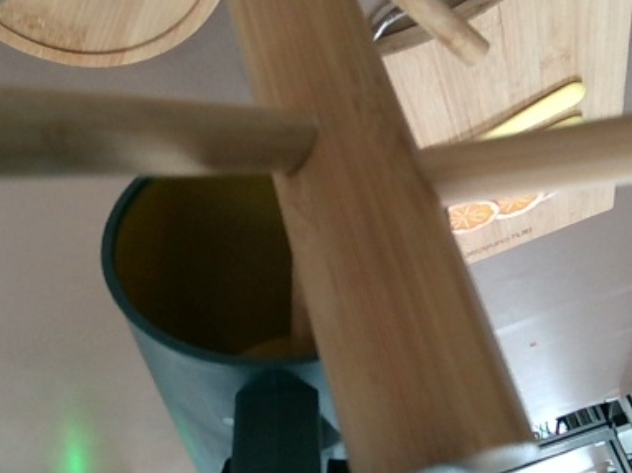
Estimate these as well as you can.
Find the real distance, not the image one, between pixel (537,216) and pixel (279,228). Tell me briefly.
Approximately 18.7 inches.

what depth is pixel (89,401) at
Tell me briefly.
I'd estimate 29.9 inches.

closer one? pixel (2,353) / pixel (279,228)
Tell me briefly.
Closer: pixel (279,228)

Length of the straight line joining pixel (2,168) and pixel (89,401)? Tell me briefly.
About 29.9 inches, straight-line.

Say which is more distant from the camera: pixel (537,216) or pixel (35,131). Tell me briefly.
Pixel (537,216), it's more distant.

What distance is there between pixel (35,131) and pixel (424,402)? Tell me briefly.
Around 2.1 inches.

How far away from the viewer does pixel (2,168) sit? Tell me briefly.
Approximately 2.6 inches.

